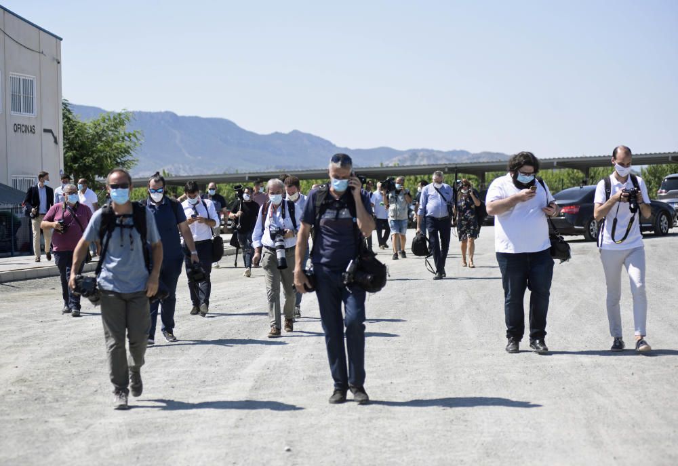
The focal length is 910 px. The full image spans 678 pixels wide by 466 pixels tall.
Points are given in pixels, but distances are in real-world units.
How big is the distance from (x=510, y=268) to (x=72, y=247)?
679 cm

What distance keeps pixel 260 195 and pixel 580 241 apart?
11.0 metres

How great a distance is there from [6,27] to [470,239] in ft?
63.8

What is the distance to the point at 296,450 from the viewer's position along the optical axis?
5.75 m

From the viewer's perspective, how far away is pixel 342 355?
23.9 ft

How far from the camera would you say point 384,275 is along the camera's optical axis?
7.12 m

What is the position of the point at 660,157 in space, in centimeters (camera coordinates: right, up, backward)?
(2280, 535, -6431)

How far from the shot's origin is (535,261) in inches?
354

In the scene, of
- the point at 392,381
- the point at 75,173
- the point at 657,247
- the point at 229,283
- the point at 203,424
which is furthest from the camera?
the point at 75,173

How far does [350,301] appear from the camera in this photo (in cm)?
717

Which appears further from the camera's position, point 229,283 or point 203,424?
point 229,283

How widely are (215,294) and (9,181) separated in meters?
18.1

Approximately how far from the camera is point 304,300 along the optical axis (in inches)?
567

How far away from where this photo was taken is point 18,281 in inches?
766

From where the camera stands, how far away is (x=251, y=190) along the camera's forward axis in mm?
22438

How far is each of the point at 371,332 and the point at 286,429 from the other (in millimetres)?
4507

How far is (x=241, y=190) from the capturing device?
61.4 feet

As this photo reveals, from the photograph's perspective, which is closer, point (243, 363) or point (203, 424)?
point (203, 424)

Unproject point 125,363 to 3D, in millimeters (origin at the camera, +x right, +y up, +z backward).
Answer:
(-1707, -1039, -7227)

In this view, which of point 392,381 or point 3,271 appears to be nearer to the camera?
point 392,381

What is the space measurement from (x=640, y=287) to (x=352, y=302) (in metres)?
3.34

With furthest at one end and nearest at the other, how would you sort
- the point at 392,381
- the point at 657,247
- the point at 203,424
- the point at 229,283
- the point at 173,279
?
the point at 657,247
the point at 229,283
the point at 173,279
the point at 392,381
the point at 203,424

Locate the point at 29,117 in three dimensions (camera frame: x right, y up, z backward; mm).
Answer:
(-10961, 4106, -32062)
